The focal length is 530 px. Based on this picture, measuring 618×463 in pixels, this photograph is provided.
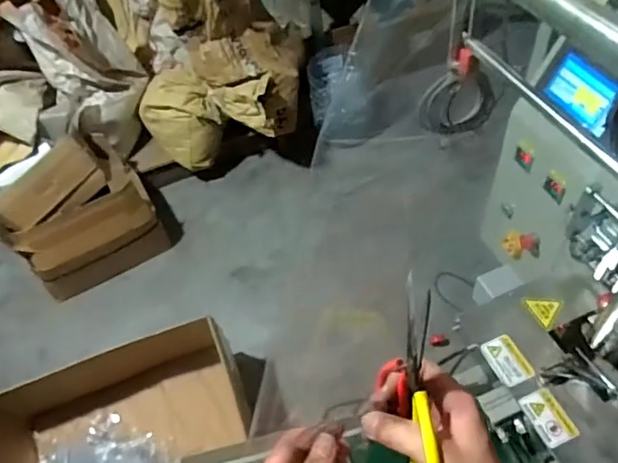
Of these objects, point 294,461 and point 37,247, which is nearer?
point 294,461

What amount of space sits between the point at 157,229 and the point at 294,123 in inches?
23.39

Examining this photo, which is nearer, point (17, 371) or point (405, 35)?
point (17, 371)

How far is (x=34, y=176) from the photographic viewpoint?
146.1 cm

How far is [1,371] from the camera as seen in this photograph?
1516 millimetres

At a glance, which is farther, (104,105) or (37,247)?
(104,105)

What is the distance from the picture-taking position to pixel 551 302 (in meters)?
1.04

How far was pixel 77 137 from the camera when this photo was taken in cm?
157.5

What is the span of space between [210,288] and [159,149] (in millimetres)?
540

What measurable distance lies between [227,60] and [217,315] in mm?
814

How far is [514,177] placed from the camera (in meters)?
1.23

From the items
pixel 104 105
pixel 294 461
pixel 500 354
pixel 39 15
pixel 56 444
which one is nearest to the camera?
pixel 294 461

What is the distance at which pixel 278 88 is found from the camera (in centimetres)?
181.4

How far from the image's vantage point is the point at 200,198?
187.3 centimetres

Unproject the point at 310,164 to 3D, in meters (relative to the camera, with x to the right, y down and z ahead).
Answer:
(0.004, -0.235, 1.858)

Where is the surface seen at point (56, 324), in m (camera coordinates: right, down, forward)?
(-0.760, 0.281, 1.598)

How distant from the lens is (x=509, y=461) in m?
1.13

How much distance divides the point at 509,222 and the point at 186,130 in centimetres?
104.9

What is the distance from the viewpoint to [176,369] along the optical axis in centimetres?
136.4

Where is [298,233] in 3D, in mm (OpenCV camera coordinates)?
(-34, 6, 1716)

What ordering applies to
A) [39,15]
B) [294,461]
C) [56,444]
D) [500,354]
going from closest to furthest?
[294,461] → [500,354] → [56,444] → [39,15]

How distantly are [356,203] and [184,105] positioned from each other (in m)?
0.63

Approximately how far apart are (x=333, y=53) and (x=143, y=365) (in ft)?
3.78
